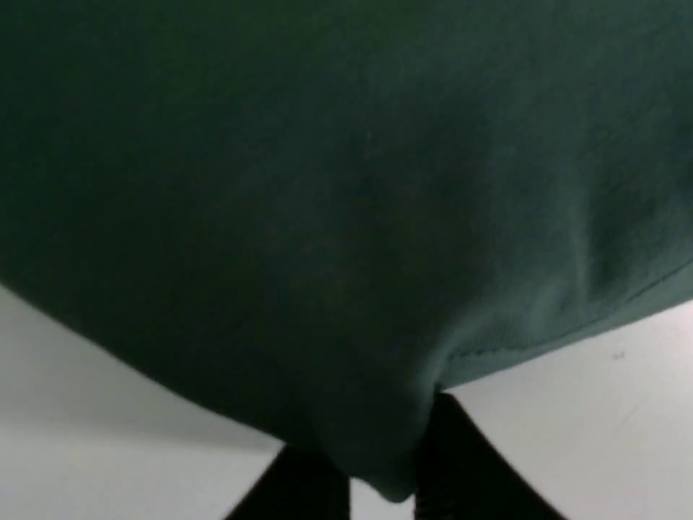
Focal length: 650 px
Guess how far the point at (419, 213) is from the lens.
A. 11.8 cm
B. 39.4 cm
C. 21.6 cm
A.
What is the direct line distance between the point at (551, 231) and the point at (272, 200)?
A. 2.4 cm
B. 11.3 cm
C. 1.1 cm
D. 5.3 cm
D.
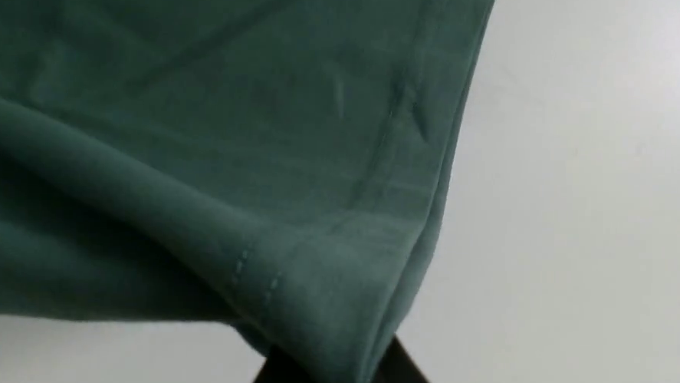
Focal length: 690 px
Guess how far the point at (660, 193) is from the lens.
A. 27.9 cm
B. 100.5 cm
C. 52.9 cm
D. 14.7 cm
A.
What is the direct line distance between the point at (574, 321) and the point at (660, 193)?
A. 11.4 cm
B. 6.0 cm
B.
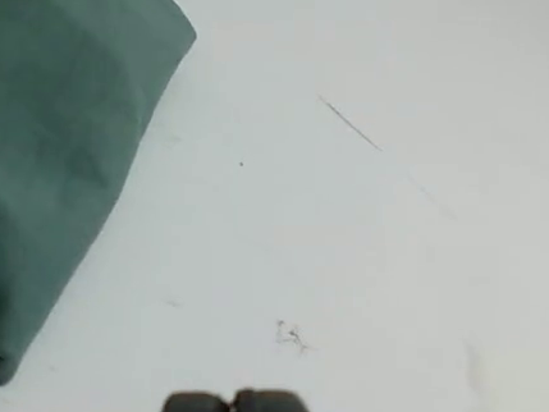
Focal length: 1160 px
Guess how far the point at (209, 325) is from the lens.
A. 5.2 cm
B. 10.0 cm
C. 19.2 cm
D. 37.1 cm
D.
What is the direct line distance between the point at (494, 156) and the point at (36, 195)?
A. 26.3 cm
B. 18.1 cm
A.
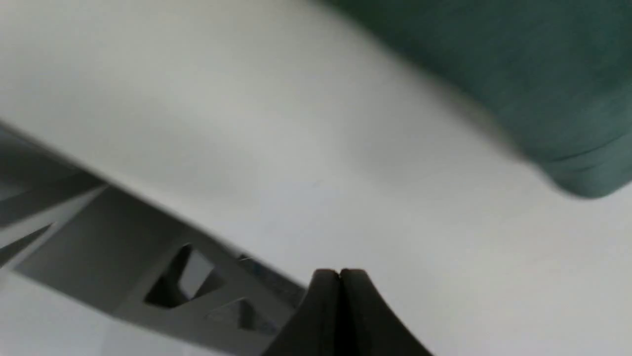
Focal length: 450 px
Guess how far the point at (498, 339) is from the lens.
A. 11.4 cm
B. 6.2 cm
C. 20.9 cm
D. 3.4 cm
C.
What is the direct line distance between the point at (332, 287) and the point at (524, 263)?
A. 7.2 cm
B. 11.3 cm
B.
